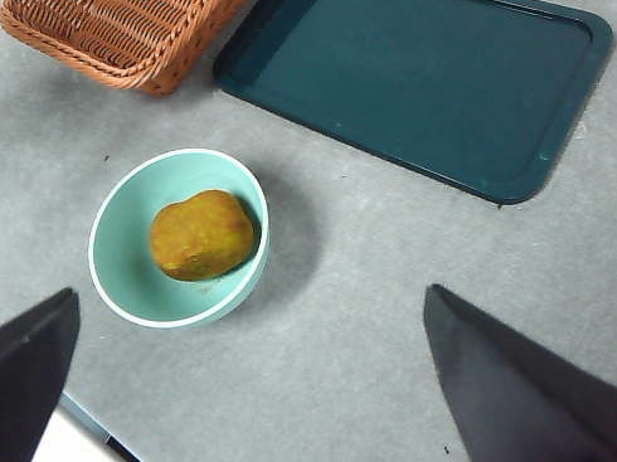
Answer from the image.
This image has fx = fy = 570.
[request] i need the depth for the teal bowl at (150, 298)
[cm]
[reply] about 37 centimeters
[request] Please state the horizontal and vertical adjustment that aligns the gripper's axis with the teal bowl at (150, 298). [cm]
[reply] left 7 centimeters / down 14 centimeters
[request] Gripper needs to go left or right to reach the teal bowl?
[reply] left
